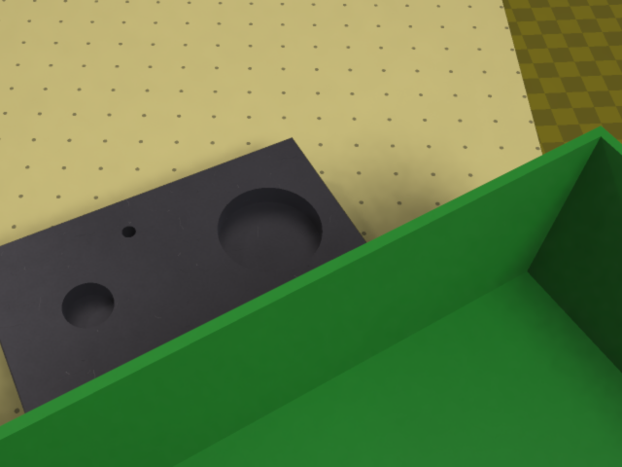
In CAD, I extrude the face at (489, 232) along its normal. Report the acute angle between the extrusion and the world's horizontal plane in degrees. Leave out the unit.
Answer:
0
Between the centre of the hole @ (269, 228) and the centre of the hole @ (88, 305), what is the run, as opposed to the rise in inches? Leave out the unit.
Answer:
3
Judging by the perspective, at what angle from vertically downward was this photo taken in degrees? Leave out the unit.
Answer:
36
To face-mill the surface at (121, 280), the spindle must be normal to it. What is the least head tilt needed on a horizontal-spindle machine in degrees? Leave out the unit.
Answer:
90
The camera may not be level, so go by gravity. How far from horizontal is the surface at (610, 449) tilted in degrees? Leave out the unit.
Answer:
0
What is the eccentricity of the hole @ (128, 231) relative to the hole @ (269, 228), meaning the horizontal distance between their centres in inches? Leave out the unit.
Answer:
2
